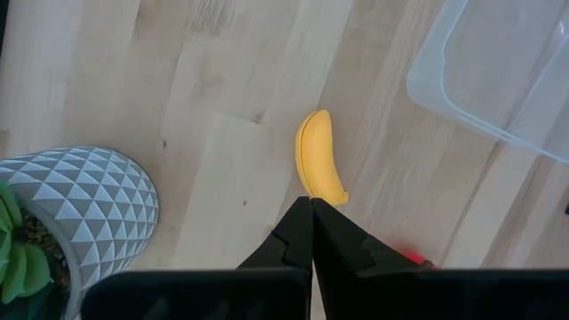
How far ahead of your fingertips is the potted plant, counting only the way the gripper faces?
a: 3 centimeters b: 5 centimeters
b
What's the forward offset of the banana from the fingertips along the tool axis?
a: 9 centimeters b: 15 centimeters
b
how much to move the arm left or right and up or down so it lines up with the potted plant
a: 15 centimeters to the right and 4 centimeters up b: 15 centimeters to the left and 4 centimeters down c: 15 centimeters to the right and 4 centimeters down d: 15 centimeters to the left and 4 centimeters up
b
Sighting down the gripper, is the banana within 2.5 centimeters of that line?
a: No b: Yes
a
